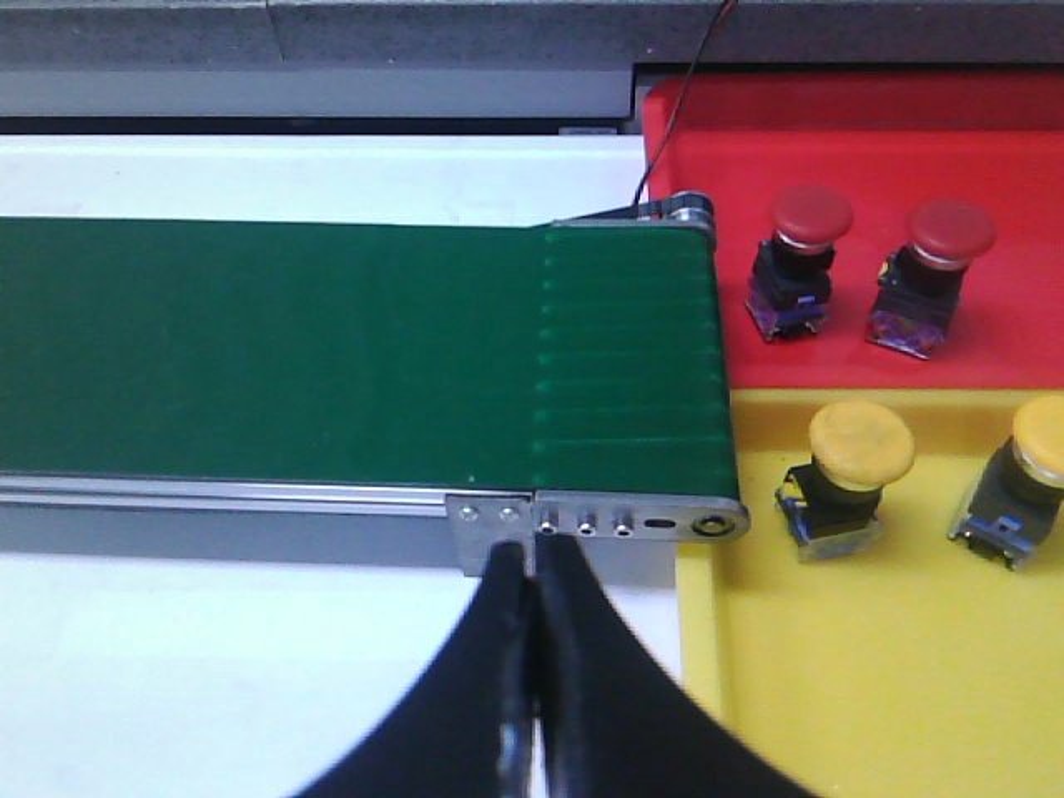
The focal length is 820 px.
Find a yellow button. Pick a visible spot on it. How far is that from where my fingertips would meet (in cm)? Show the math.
Where the fingertips would meet: pixel (547, 604), depth ~ 11.7 cm
Yellow button: pixel (862, 441), depth ~ 30.8 cm
Ahead = object depth - fingertip depth = 30.8 - 11.7 = 19.1 cm
Right of the fingertips ~ 12.2 cm
Down from the fingertips ~ -0.9 cm
Distance = sqrt(ahead**2 + right**2 + down**2) = sqrt(19.1**2 + 12.2**2 + (-0.9)**2) = 22.7 cm
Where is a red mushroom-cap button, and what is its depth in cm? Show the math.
Position in the image: (810, 215)
Edges: (772, 215), (852, 215)
Span in pixels = 852 - 772 = 80 px
Physical span ~ 3.6 cm
Distance from the camera = focal length * physical span / span in pixels = 820 * 3.6 / 80 = 36.9 cm
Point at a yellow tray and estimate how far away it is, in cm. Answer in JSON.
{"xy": [895, 669], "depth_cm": 32.9}
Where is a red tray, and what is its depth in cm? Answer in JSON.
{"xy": [906, 140], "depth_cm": 53.3}
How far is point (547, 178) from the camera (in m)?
0.532
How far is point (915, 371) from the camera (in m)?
0.419
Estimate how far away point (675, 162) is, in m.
0.526
